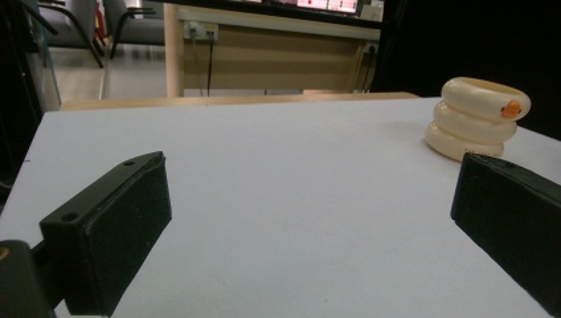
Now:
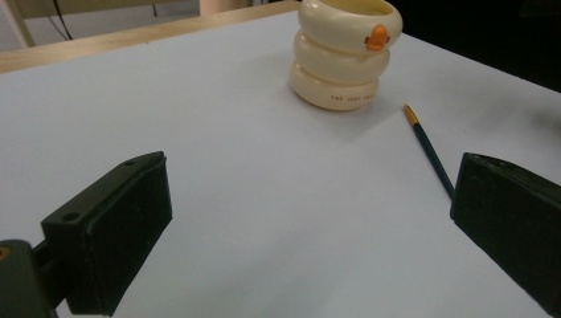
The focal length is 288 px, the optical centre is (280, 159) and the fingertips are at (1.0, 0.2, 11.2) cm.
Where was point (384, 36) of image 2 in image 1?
[517, 108]
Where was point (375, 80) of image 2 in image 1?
[501, 144]
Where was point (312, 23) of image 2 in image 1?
[455, 95]
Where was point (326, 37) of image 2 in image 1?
[465, 105]
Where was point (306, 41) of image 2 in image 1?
[445, 108]
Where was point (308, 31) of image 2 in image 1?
[450, 100]
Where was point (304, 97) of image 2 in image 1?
[438, 149]
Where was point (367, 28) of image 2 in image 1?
[502, 101]
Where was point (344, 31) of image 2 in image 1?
[483, 101]
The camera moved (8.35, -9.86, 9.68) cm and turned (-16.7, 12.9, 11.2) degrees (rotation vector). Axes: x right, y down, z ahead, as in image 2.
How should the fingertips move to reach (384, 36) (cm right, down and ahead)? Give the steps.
Match in image 1: (517, 108)
Lens distortion: small
Corrected for the turn = (517, 108) rotated by (16.7, -12.9, -11.2) degrees = (422, -11)
Shift in y = -11 - 36 = -47 px
Pixels from centre = -11 - 159 = -170 px
Depth = (focal length · move down - pixels from centre · move ahead) / shift = (288 · (-9.86) - (-170) · 9.68) / (-47) = (-2839.68 - (-1645.6)) / (-47) = -1194.08 / (-47) = 25.4 cm
Right of the camera = (x - centre x) · depth / focal length = (384 - 280) · 25.4 / 288 = 9.2 cm
Down from the camera = (y - centre y) · depth / focal length = (36 - 159) · 25.4 / 288 = -10.8 cm
Offset = (right, down, depth) - fingertips = (9.2, -10.8, 25.4) - (1.0, 0.2, 11.2) = (8.2, -11.0, 14.2) cm
Between the fingers? no
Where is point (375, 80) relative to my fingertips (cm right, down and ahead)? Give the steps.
Match in image 1: (501, 144)
Lens distortion: small
Corrected for the turn = (501, 144) rotated by (16.7, -12.9, -11.2) degrees = (410, 29)
Shift in y = 29 - 80 = -51 px
Pixels from centre = 29 - 159 = -130 px
Depth = (focal length · move down - pixels from centre · move ahead) / shift = (288 · (-9.86) - (-130) · 9.68) / (-51) = (-2839.68 - (-1258.4)) / (-51) = -1581.28 / (-51) = 31.0 cm
Right of the camera = (x - centre x) · depth / focal length = (375 - 280) · 31.0 / 288 = 10.2 cm
Down from the camera = (y - centre y) · depth / focal length = (80 - 159) · 31.0 / 288 = -8.5 cm
Offset = (right, down, depth) - fingertips = (10.2, -8.5, 31.0) - (1.0, 0.2, 11.2) = (9.2, -8.7, 19.8) cm
Between the fingers? no
